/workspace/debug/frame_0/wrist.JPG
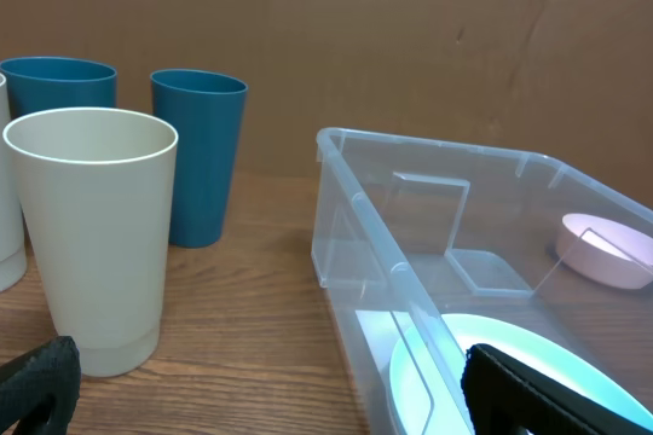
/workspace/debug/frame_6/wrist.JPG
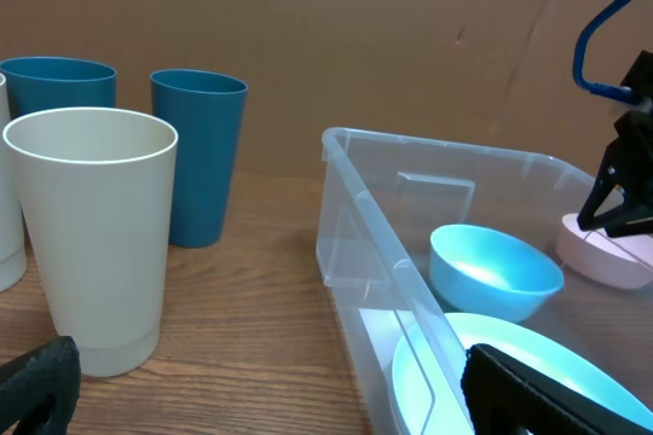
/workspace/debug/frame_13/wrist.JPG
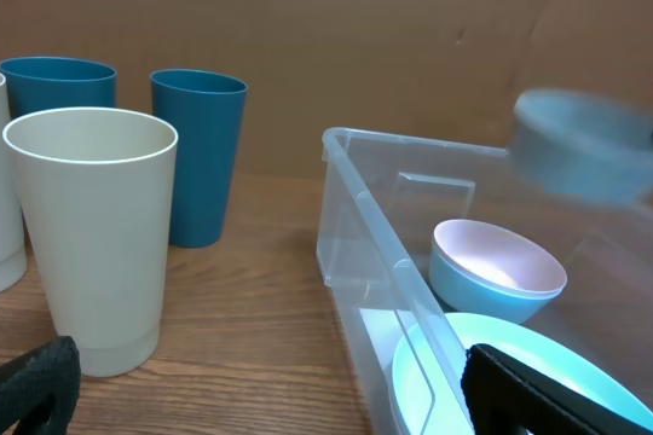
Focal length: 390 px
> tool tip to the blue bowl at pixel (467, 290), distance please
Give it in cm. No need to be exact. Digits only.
31
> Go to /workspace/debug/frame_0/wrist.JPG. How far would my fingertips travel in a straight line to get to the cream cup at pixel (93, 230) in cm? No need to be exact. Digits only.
15
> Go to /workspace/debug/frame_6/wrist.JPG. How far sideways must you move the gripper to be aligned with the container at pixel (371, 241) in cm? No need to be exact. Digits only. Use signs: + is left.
-6
